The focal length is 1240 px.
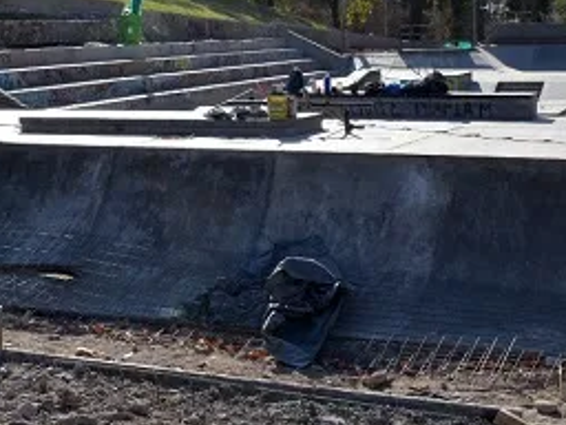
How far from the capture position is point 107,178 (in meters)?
14.6

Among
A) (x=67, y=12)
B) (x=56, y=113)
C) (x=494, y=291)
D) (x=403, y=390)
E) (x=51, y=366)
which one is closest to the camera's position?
(x=51, y=366)

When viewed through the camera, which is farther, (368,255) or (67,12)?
(67,12)

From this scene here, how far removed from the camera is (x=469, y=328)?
11.8m

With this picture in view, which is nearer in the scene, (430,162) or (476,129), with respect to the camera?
(430,162)

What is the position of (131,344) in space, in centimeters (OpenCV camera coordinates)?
(-141, 122, 1151)

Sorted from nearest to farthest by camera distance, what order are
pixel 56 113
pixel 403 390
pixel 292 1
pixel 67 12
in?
pixel 403 390
pixel 56 113
pixel 67 12
pixel 292 1

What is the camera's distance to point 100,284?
13.2 meters

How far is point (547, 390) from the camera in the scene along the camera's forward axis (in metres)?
10.3

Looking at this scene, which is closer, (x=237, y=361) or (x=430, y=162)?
(x=237, y=361)

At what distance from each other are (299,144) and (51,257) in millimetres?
3168

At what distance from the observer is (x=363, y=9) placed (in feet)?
206

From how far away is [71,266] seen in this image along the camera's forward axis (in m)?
13.6

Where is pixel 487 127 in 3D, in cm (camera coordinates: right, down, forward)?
(290, -123, 1809)

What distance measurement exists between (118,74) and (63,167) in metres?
12.1

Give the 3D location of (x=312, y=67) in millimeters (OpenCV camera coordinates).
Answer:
(880, -4329, 37178)

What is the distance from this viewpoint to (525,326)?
11771 millimetres

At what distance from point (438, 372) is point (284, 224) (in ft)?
10.7

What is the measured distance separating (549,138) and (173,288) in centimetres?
548

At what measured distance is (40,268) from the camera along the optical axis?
13.5 metres

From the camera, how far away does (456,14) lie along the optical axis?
189 feet

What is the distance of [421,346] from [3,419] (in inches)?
217

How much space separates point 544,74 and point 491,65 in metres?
4.05
